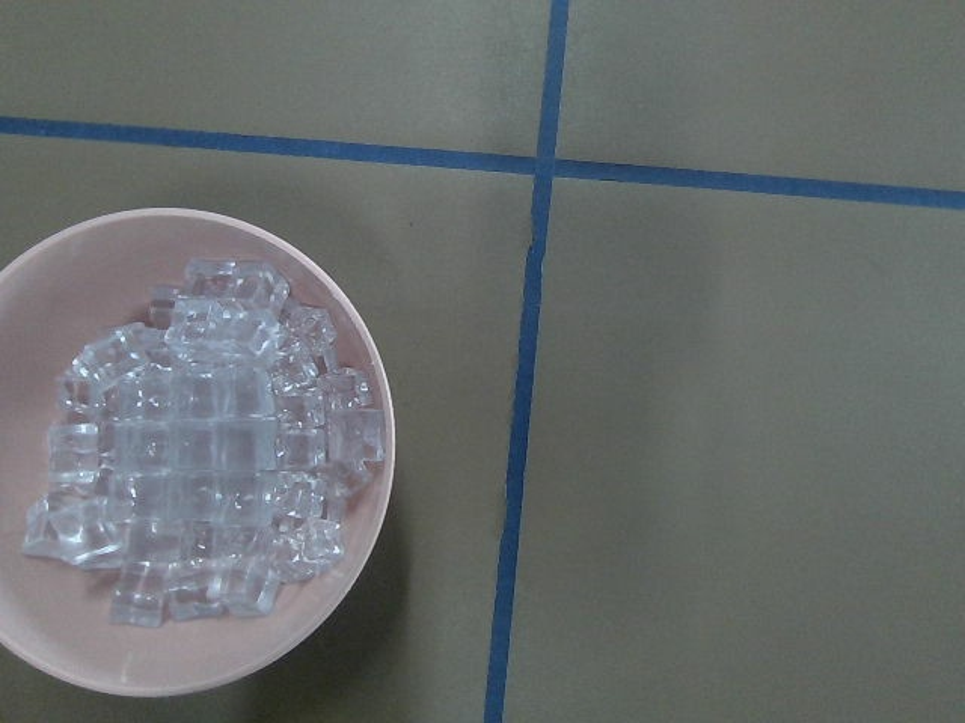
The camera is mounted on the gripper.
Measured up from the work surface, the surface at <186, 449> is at 6.1 centimeters.
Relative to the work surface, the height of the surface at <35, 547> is 6.5 centimeters.
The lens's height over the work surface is 38.4 centimeters.
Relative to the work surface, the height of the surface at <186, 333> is 6.2 centimeters.
